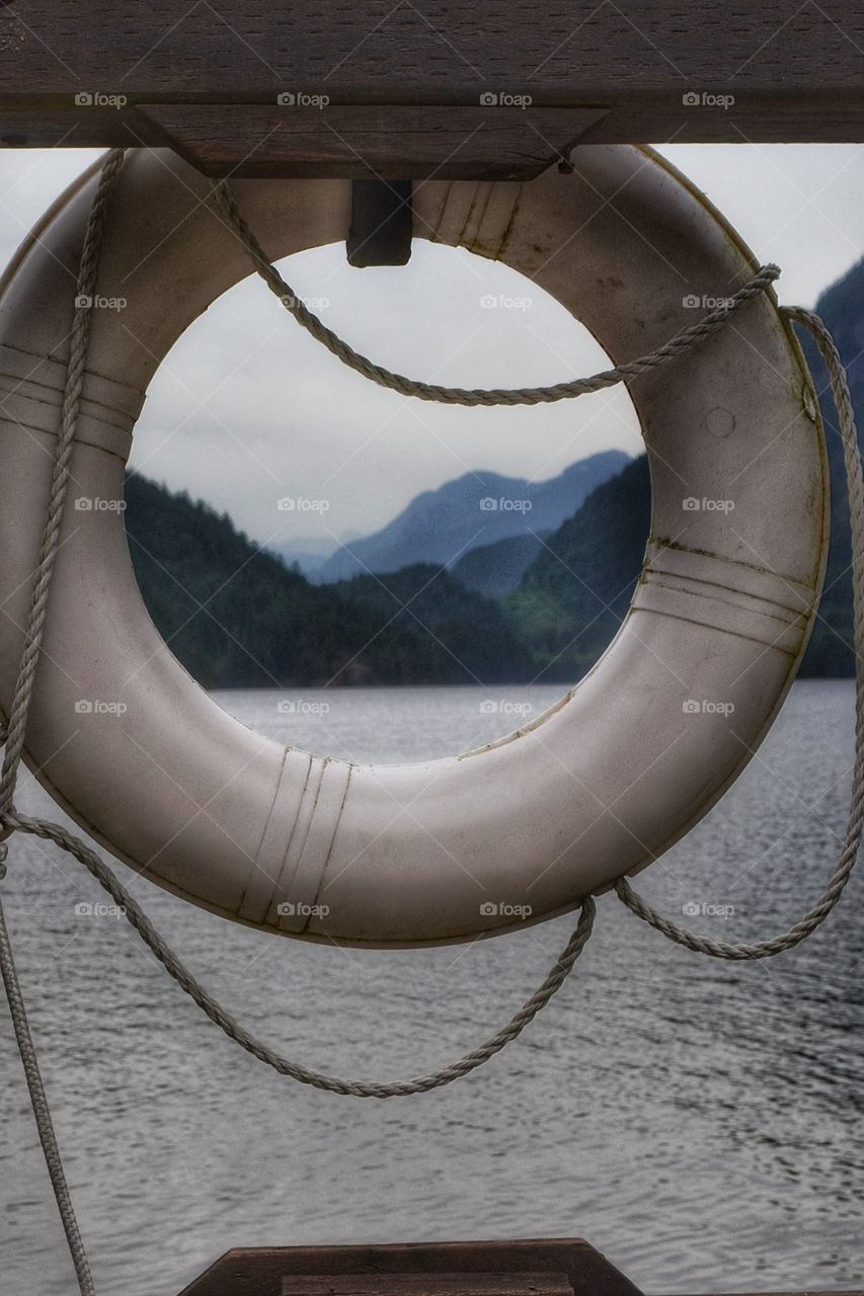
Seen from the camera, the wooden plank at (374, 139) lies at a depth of 5.9 feet.
